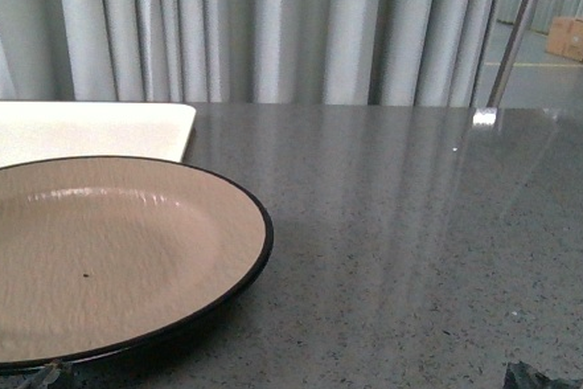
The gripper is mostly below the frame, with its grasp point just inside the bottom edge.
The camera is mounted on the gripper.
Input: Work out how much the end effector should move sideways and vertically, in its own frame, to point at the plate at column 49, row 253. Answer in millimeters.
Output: It's 120 millimeters to the left and 85 millimeters down.
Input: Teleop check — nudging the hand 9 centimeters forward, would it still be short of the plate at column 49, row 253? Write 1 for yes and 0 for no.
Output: 1
